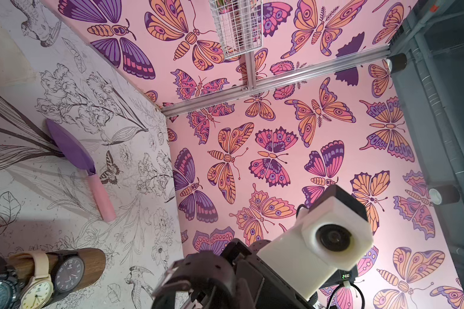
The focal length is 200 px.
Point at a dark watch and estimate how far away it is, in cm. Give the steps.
Location: (66, 274)
Opposite edges: (51, 276), (83, 275)
Apparent size = √((83 − 51)² + (276 − 275)²) = 32 px
True size ≈ 3.8 cm
Depth = focal length × true size / apparent size = 200 × 3.8 / 32 = 23.8 cm
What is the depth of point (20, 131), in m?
0.315
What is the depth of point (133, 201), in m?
0.559
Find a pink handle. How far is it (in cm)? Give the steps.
Location: (96, 187)
Opposite edges: (92, 174), (111, 220)
Apparent size = √((111 − 92)² + (220 − 174)²) = 50 px
True size ≈ 9.9 cm
Depth = focal length × true size / apparent size = 200 × 9.9 / 50 = 39.6 cm
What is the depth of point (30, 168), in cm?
31.9
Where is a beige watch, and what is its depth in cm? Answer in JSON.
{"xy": [36, 292], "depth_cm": 21.8}
